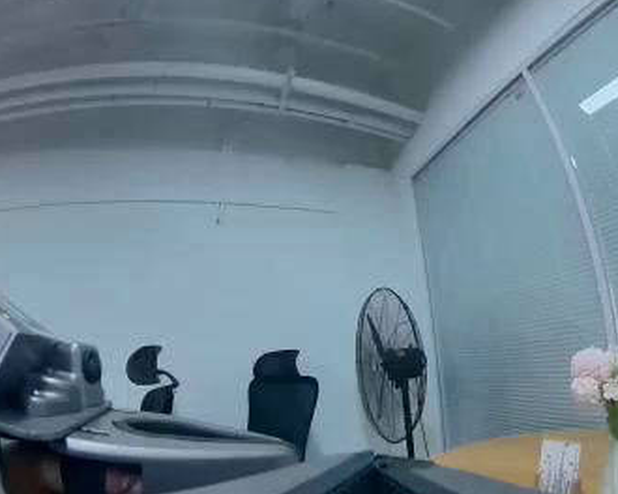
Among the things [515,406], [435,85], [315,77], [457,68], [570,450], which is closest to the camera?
[570,450]

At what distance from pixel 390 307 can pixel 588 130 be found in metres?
1.265

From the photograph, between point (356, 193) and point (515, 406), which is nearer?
point (515, 406)

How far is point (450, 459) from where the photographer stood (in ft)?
2.075

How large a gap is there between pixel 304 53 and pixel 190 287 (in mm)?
1999

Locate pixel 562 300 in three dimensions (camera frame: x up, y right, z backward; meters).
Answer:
(-0.167, 1.011, -0.839)

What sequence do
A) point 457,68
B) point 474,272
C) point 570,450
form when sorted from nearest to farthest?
point 570,450 < point 474,272 < point 457,68

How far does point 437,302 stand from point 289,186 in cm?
137.1

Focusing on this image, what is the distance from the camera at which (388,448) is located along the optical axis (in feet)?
4.928

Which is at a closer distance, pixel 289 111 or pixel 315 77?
pixel 289 111

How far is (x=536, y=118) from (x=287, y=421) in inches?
76.35

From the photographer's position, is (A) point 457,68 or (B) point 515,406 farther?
(A) point 457,68

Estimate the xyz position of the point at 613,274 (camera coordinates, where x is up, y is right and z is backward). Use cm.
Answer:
(-3.1, 105.7, -64.8)

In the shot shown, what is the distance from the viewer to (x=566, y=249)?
0.858m

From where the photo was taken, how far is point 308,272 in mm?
1946

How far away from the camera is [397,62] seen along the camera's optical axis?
2128 mm

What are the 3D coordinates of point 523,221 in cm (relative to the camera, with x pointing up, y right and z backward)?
(16.4, 97.5, -109.4)

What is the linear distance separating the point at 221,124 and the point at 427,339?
2299mm

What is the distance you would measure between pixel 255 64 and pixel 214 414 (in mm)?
2418

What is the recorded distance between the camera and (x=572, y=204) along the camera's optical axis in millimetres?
853

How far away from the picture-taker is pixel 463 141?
5.146ft

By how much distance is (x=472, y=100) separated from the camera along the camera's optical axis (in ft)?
4.876

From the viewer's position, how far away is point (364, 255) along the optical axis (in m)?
2.053
